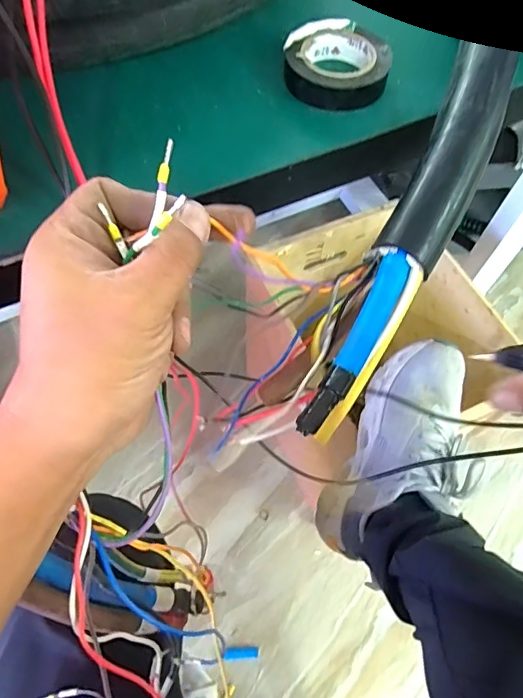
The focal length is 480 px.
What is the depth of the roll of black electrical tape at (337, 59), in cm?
33.9
